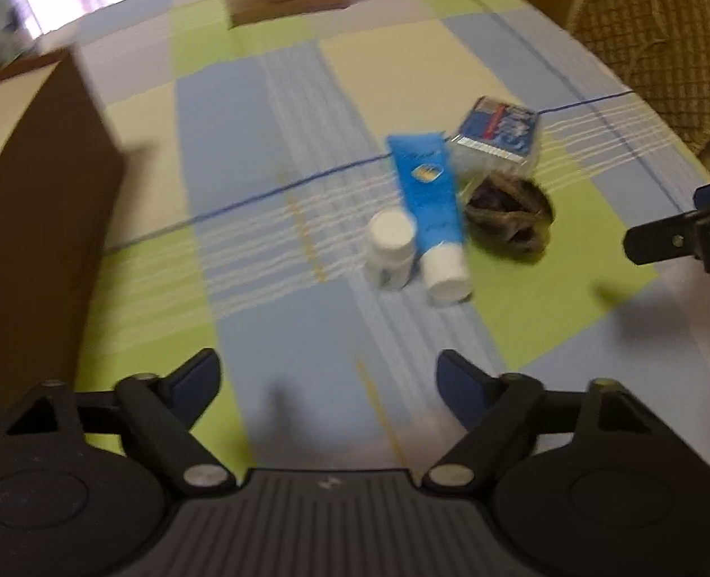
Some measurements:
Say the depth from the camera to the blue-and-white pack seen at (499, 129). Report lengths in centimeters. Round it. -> It's 26 centimeters away.
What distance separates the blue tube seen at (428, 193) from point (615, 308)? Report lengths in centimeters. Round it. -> Approximately 15 centimeters.
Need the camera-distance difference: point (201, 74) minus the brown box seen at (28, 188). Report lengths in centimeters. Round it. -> 17 centimeters, approximately.
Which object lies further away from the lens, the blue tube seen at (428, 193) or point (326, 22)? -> It would be point (326, 22).
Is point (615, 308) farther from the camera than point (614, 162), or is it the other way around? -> I'd go with point (614, 162).
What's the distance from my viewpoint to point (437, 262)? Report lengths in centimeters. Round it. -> That's 23 centimeters.
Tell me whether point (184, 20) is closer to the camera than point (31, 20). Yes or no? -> yes
